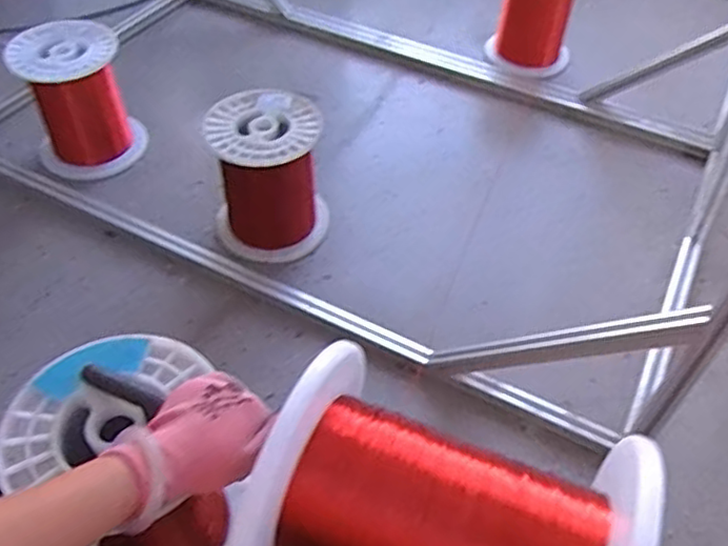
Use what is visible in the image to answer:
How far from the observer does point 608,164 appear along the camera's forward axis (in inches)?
57.16

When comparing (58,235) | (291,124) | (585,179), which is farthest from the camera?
(585,179)

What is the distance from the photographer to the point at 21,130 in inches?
57.49

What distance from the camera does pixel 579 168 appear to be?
1453mm

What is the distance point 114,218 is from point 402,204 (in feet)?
1.844

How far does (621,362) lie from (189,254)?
0.768 metres

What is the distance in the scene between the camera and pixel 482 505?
0.434m

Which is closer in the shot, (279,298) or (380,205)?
(279,298)

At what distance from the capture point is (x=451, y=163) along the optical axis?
4.828ft

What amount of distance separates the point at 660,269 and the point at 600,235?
0.134 m

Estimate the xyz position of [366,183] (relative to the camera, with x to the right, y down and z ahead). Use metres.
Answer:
(0.006, -0.185, 1.389)

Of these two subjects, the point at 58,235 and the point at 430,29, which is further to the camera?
the point at 430,29

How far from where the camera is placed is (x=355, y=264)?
1.251 meters

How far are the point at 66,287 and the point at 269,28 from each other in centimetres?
90.1

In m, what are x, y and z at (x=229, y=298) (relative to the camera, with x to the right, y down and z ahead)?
(-0.236, 0.045, 1.194)

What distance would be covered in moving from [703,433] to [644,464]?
712 millimetres

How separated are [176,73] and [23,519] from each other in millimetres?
1395

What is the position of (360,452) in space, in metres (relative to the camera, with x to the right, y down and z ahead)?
(-0.002, 0.122, 0.454)

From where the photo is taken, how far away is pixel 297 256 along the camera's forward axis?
49.07 inches

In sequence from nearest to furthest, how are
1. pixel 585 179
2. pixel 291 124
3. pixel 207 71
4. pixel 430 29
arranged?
pixel 291 124 < pixel 585 179 < pixel 207 71 < pixel 430 29

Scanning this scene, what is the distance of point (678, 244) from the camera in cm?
126.1

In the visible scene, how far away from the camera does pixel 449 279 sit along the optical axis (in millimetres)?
1233

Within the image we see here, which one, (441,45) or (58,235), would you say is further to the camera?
(441,45)
